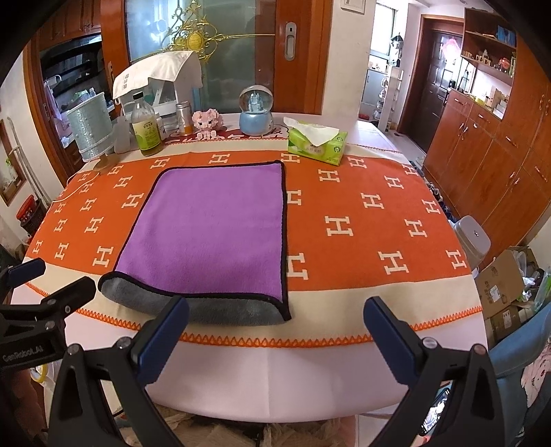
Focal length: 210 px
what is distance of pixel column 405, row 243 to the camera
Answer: That's 33.5 centimetres.
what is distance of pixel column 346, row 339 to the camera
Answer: That's 23.7 centimetres.
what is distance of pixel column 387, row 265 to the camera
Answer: That's 30.7 centimetres.
